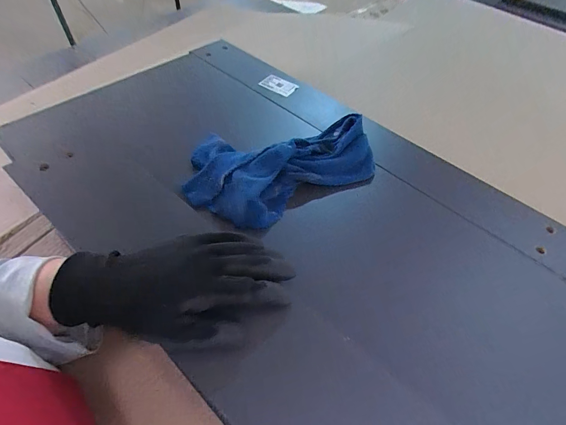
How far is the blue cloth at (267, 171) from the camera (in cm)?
39.8
